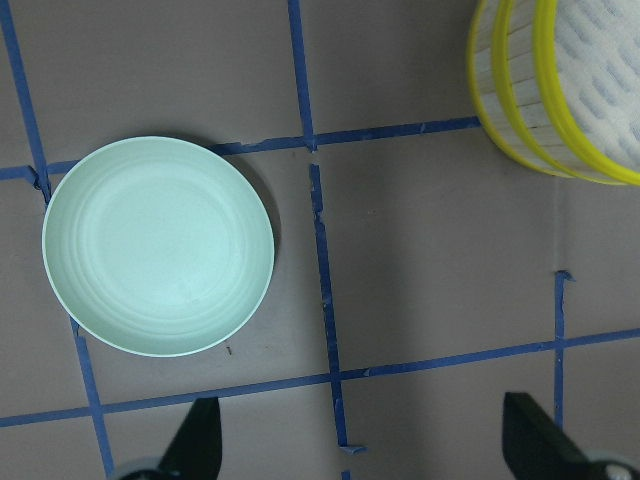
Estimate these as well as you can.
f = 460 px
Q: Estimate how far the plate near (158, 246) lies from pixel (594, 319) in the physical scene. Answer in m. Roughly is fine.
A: Approximately 0.46 m.
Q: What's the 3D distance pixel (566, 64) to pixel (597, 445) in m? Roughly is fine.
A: I get 0.43 m.
